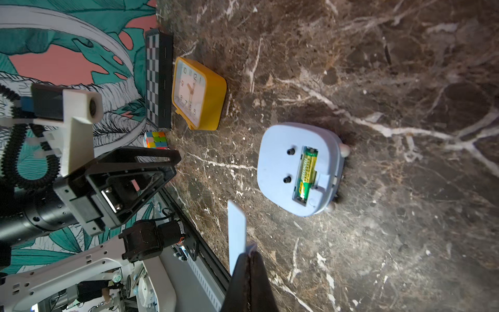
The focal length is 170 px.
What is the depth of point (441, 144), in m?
0.135
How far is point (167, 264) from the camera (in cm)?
69.8
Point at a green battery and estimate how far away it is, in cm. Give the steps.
Location: (307, 179)
Opposite edges: (304, 202), (311, 148)
Apparent size = √((311 - 304)² + (202 - 148)²) = 54 px
Real size ≈ 5.5 cm
Depth = focal length × real size / apparent size = 170 × 5.5 / 54 = 17.3 cm
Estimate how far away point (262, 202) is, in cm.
28.2
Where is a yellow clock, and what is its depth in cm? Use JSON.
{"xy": [191, 79], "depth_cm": 35.8}
